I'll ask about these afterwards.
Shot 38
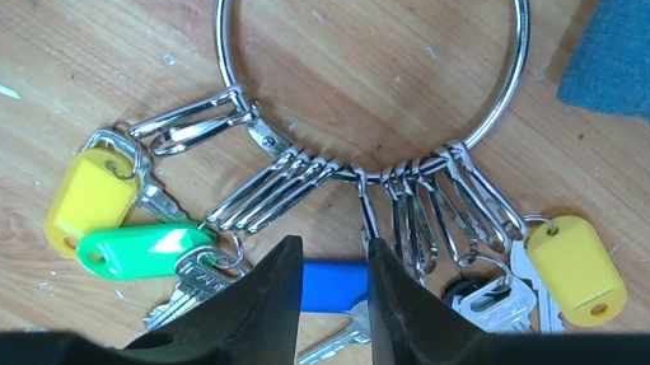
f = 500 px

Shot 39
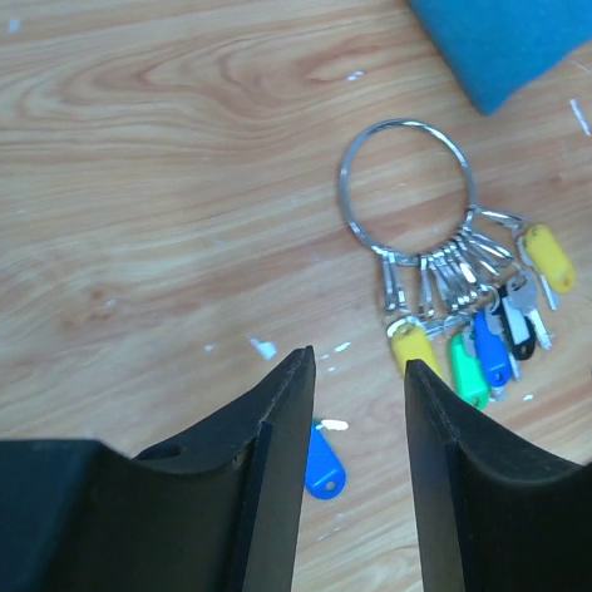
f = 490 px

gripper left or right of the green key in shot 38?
right

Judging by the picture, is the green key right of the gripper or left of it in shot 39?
right

